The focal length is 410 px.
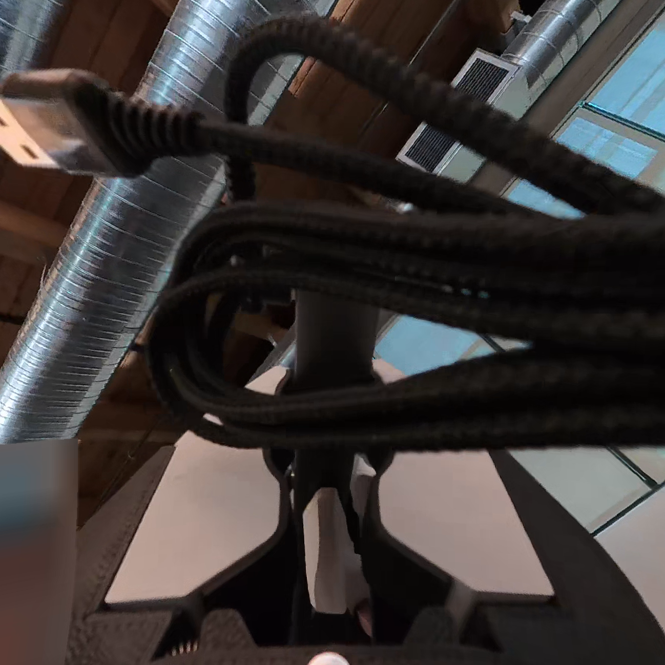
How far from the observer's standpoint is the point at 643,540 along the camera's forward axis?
2.089 metres

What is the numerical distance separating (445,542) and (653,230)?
2.09 inches

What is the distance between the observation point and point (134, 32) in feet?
6.868

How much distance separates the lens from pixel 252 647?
0.157 ft

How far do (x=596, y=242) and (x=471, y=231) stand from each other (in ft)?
0.044

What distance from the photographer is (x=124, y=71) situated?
214.7 cm

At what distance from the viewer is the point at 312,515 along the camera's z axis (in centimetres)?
12.4

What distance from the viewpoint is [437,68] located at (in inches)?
119.41

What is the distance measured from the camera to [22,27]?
4.646 ft

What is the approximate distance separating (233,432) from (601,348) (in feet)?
0.186

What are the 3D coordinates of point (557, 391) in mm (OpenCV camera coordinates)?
(27, 8, 49)

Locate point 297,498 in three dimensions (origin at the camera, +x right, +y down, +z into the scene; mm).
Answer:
(-11, 55, 128)

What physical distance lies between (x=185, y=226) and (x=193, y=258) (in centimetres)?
203.1

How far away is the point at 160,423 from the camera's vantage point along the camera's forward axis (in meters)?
3.257

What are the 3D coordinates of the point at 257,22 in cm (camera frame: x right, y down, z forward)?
(-26.4, -106.9, 164.6)

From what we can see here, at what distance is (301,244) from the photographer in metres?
0.075

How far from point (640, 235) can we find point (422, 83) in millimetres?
33
